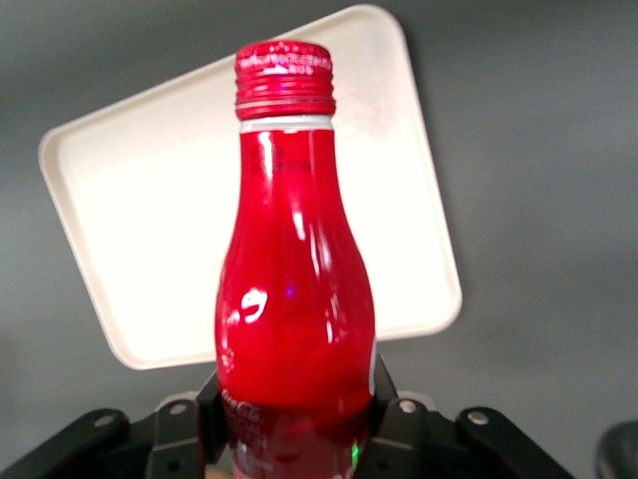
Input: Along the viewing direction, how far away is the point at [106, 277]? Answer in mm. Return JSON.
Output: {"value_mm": 413}
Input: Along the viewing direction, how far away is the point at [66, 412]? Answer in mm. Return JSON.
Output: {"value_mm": 478}
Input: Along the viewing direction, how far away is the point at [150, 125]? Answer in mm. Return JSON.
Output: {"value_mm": 358}
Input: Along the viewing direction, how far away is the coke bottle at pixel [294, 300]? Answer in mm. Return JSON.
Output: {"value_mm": 105}
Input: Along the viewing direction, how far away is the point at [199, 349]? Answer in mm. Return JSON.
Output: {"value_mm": 404}
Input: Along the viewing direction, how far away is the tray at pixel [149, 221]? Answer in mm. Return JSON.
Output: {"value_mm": 383}
